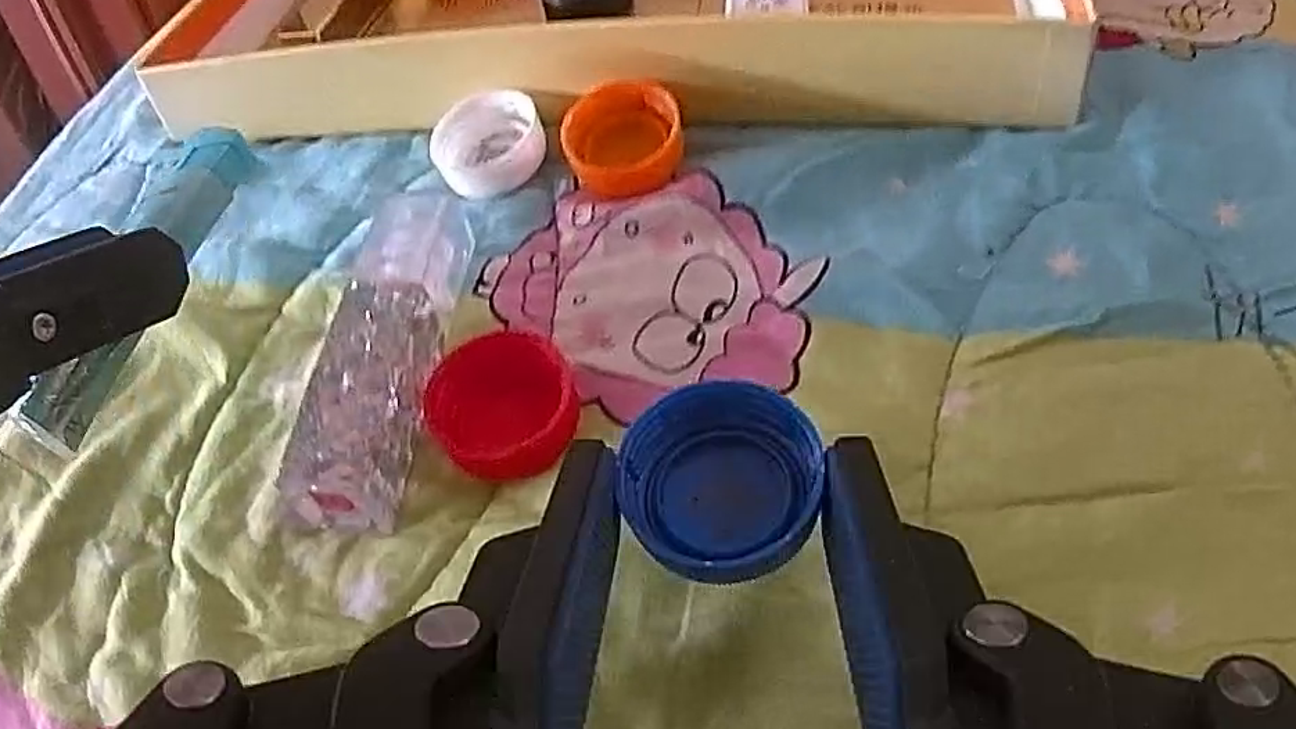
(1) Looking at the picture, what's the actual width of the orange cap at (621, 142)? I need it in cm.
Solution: 3.1
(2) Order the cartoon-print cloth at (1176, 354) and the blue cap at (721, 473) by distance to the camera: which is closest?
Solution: blue cap
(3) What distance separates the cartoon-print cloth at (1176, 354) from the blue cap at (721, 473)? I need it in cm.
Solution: 10.4
